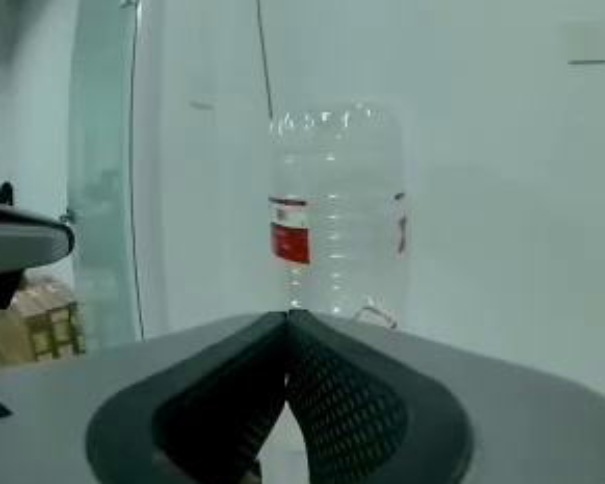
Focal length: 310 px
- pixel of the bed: Bed not visible.
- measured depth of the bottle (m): 0.47
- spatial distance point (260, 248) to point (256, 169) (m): 0.23
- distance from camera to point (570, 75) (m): 0.47
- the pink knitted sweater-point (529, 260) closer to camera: No pink knitted sweater visible.
